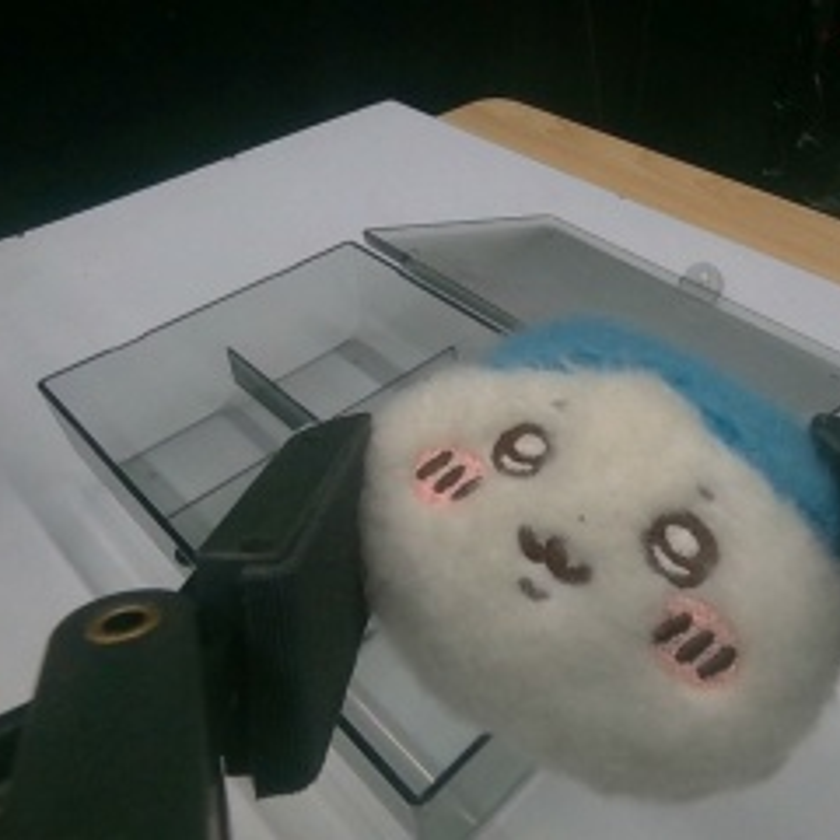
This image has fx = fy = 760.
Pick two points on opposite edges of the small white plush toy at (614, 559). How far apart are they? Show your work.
Actual size ≈ 5.6 cm
Edge pixels: (372, 421), (834, 685)
Apparent size = √((834 - 372)² + (685 - 421)²) = 532 px
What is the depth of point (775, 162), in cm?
166.5
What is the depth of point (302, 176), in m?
0.450
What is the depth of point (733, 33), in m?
1.406
